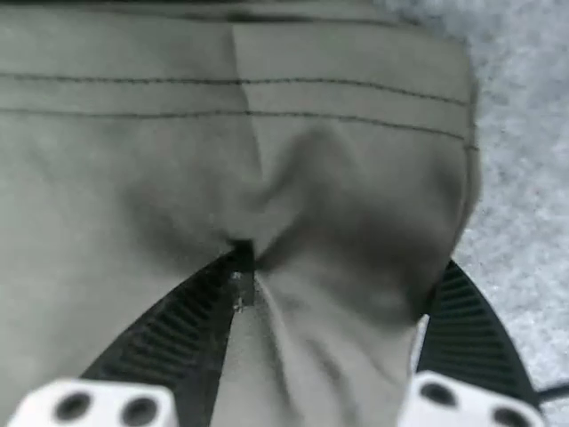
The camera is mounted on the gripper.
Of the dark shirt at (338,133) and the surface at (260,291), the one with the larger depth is the surface at (260,291).
